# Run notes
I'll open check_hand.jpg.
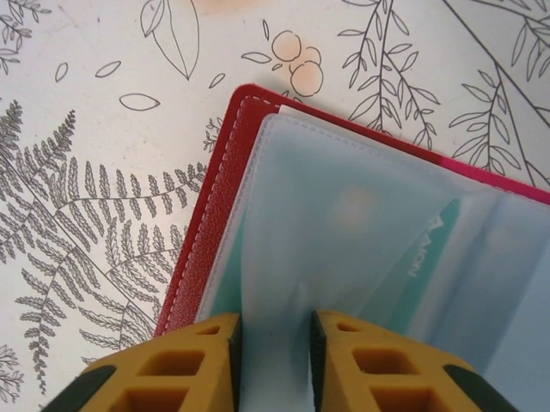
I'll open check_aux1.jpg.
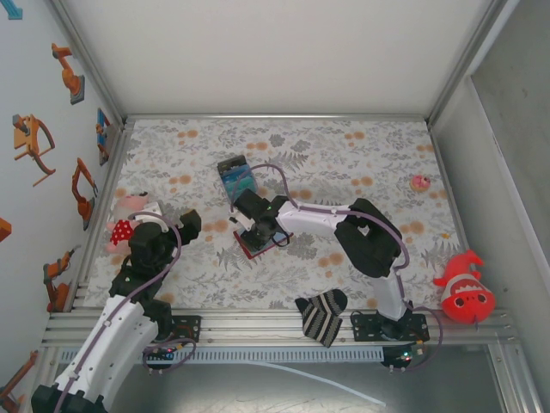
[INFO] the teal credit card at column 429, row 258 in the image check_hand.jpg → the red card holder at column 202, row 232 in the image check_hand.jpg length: 7 cm
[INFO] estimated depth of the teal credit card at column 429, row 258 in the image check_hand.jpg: 9 cm
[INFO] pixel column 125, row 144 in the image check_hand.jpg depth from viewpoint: 10 cm
